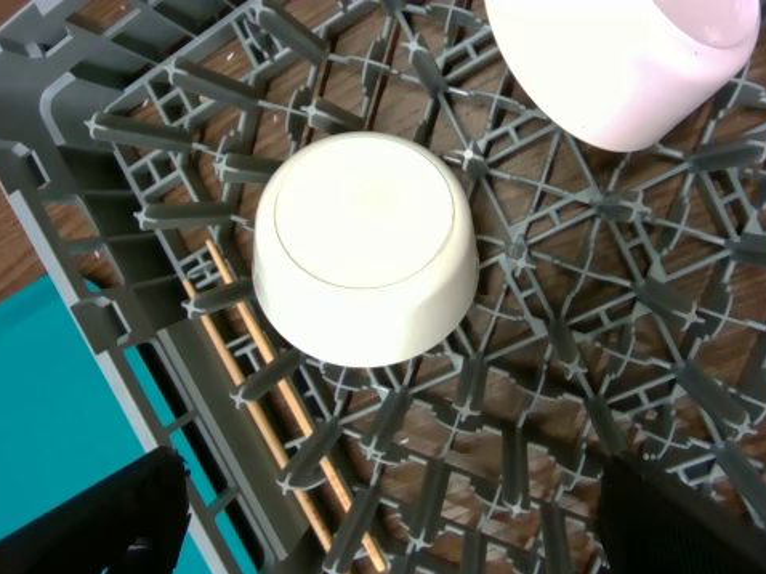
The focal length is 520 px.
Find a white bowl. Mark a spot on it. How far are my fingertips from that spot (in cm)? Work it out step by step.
Where the fingertips would meet: at (390, 477), depth ≈ 9.5 cm
White bowl: at (366, 250), depth ≈ 22.4 cm
Forward = object depth − fingertip depth = 22.4 − 9.5 = 12.9 cm
Right of the fingertips ≈ -1.1 cm
Down from the fingertips ≈ -5.0 cm
Distance = √(forward² + right² + down²) = √(12.9² + (-1.1)² + (-5.0)²) = 13.9 cm
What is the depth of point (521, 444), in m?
0.30
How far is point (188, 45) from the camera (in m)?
0.32
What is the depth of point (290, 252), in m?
0.22
